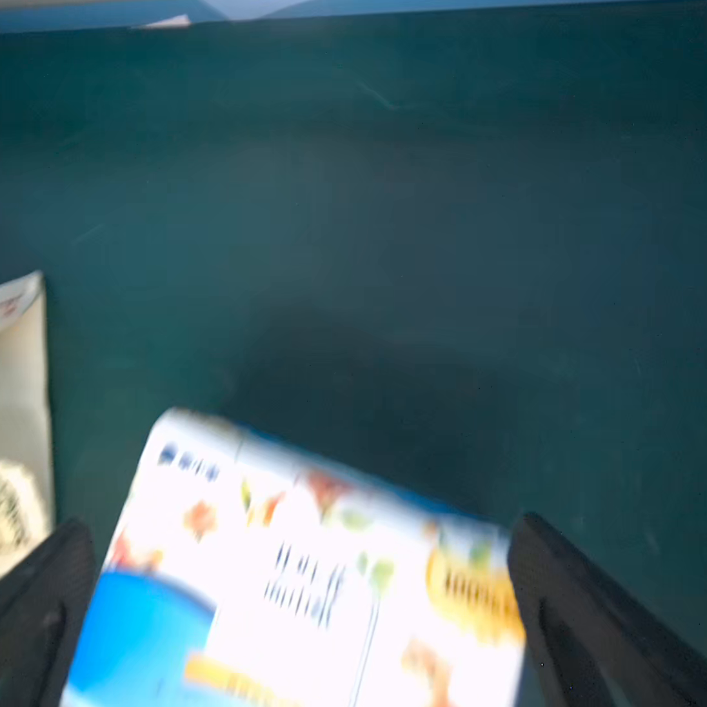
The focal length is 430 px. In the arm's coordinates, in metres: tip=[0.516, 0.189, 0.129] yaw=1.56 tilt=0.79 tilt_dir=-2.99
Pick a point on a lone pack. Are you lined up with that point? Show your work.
Lone pack: pixel (295, 571)
Going straight down, the gripper lands at: (316, 519)
Offset right in the picture ≈ -0.007 m
Offset up in the picture ≈ -0.015 m
Picture right, in the arm's axes = (cos(yaw), sin(yaw)) = (cos(1.56), sin(1.56)) = (0.011, 1.000)
Picture up, in the arm's axes = (-sin(yaw), cos(yaw)) = (-1.000, 0.011)
Move = offset right · picture right + offset up · picture up = -0.007 · (0.011, 1.000) + (-0.015) · (-1.000, 0.011) = (0.015, -0.007) m
Target = tip + move = (0.516, 0.189) + (0.015, -0.007) = (0.531, 0.182) m
Distance to move = √(0.015² + (-0.007)²) = 0.017 m
Lined up (within 0.02 m)? 0.017 < 0.02, so yes
